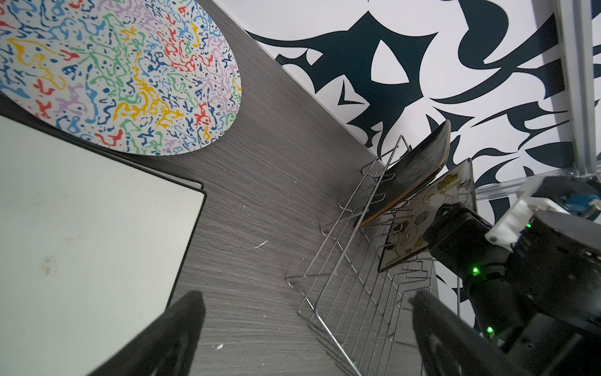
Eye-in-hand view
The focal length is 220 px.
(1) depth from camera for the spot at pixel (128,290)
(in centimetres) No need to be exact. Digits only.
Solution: 19
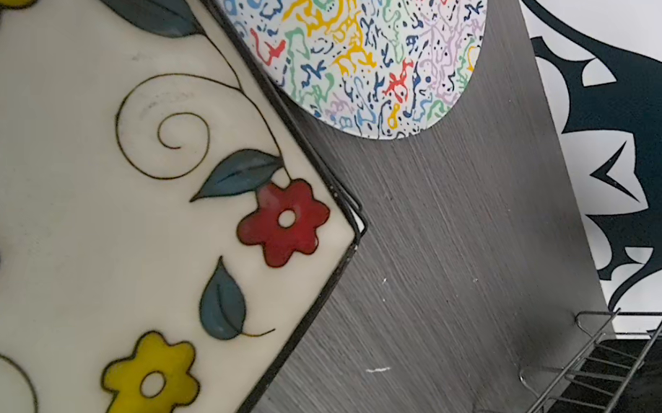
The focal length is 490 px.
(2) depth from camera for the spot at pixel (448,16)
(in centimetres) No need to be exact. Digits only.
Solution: 36
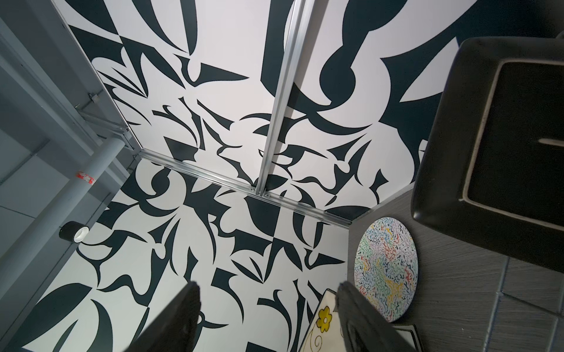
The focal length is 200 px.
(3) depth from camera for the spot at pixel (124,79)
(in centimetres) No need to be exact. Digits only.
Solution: 55
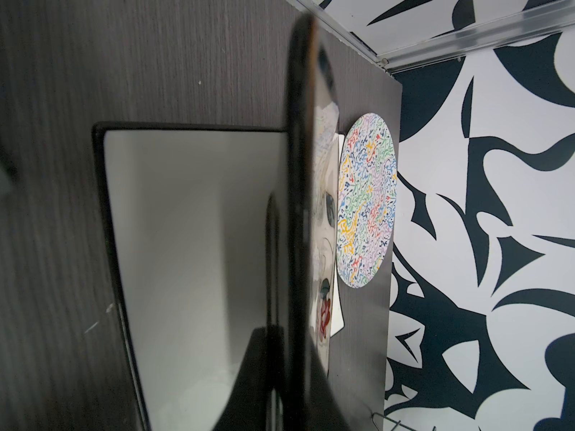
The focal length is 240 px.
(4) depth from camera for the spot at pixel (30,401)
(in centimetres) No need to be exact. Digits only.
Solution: 11
